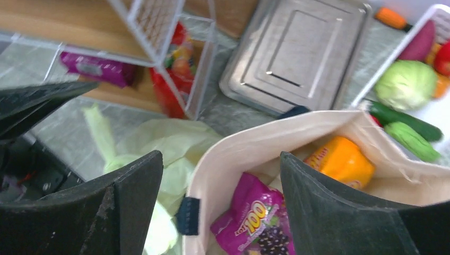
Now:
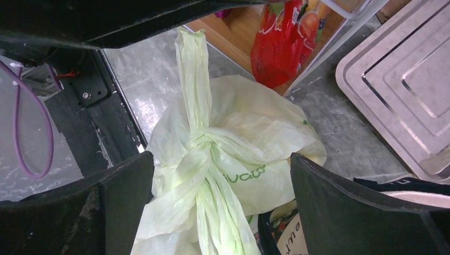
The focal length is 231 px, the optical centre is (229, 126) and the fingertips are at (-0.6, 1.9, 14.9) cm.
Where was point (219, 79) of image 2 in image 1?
[139, 128]
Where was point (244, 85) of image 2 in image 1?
[156, 124]
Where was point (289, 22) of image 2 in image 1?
[155, 73]
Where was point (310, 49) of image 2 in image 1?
[190, 81]
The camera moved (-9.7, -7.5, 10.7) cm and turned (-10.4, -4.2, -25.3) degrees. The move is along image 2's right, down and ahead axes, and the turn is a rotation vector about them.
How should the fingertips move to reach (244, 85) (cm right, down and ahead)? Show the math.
Same point in image 1: (156, 124)
Lens distortion: small
Corrected for the turn = (156, 124) rotated by (10.4, 4.2, 25.3) degrees = (189, 55)
Parallax in x = 189 − 244 = -55 px
Pixels from centre = 189 − 229 = -40 px
Depth = (focal length × move right − pixels from centre × move ahead) / parallax = (231 × (-9.7) − (-40) × 10.7) / (-55) = (-2240.7 − (-428)) / (-55) = -1812.7 / (-55) = 33.0 cm
Right of the camera = (x − centre x) × depth / focal length = (244 − 229) × 33.0 / 231 = 2.1 cm
Down from the camera = (y − centre y) × depth / focal length = (85 − 126) × 33.0 / 231 = -5.9 cm
Offset = (right, down, depth) − fingertips = (2.1, -5.9, 33.0) − (-0.6, 1.9, 14.9) = (2.7, -7.8, 18.1) cm
Between the fingers? no
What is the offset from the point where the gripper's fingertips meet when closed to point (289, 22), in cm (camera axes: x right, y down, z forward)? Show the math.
Same point in image 1: (155, 73)
Lens distortion: small
Corrected for the turn = (155, 73) rotated by (10.4, 4.2, 25.3) degrees = (209, 4)
Parallax in x = 209 − 289 = -80 px
Pixels from centre = 209 − 229 = -20 px
Depth = (focal length × move right − pixels from centre × move ahead) / parallax = (231 × (-9.7) − (-20) × 10.7) / (-80) = (-2240.7 − (-214)) / (-80) = -2026.7 / (-80) = 25.3 cm
Right of the camera ≈ 6.7 cm
Down from the camera ≈ -11.6 cm
Offset = (right, down, depth) − fingertips = (6.7, -11.6, 25.3) − (-0.6, 1.9, 14.9) = (7.3, -13.5, 10.4) cm
Between the fingers? no
